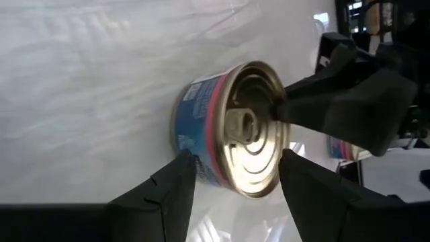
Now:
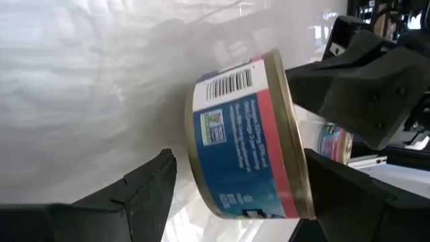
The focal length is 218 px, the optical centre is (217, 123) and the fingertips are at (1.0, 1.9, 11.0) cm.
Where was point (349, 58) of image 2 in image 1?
[331, 71]
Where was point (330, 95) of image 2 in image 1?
[330, 116]
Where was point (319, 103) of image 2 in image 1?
[322, 122]
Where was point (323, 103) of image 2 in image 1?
[325, 122]
